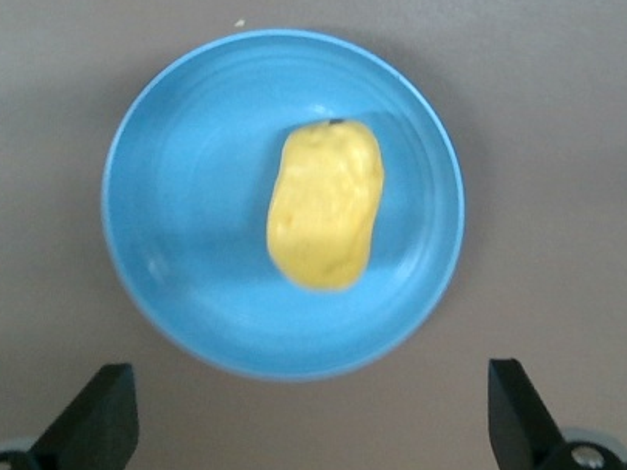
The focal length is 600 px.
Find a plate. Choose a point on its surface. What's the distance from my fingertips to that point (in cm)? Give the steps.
Where the fingertips would meet: pixel (312, 373), depth ≈ 16.4 cm
Plate: pixel (191, 167), depth ≈ 34.2 cm
Ahead = object depth - fingertip depth = 34.2 - 16.4 = 17.8 cm
Right of the fingertips ≈ -8.1 cm
Down from the fingertips ≈ -5.3 cm
Total distance = √(ahead² + right² + down²) = √(17.8² + (-8.1)² + (-5.3)²) = 20.3 cm
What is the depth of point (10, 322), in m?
0.37
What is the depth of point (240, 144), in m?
0.34
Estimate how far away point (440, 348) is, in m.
0.37
